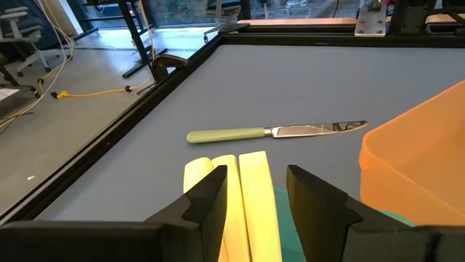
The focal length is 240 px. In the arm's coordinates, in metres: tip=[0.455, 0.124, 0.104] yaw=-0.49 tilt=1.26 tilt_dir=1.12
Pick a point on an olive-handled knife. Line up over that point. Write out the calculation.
Olive-handled knife: at (232, 136)
Spot straight below the gripper: (261, 215)
Offset right in the image ≈ -0.026 m
Offset up in the image ≈ 0.146 m
Image right, in the arm's axes = (cos(yaw), sin(yaw)) = (cos(-0.49), sin(-0.49)) = (0.882, -0.471)
Image up, in the arm's axes = (-sin(yaw), cos(yaw)) = (0.471, 0.882)
Move = offset right × image right + offset up × image up = -0.026 × (0.882, -0.471) + 0.146 × (0.471, 0.882) = (0.046, 0.141) m
Target = tip + move = (0.455, 0.124) + (0.046, 0.141) = (0.501, 0.265) m
Length of the move = √(0.046² + 0.141²) = 0.148 m
Lined up already (within 0.02 m)? 0.148 ≥ 0.02, so no
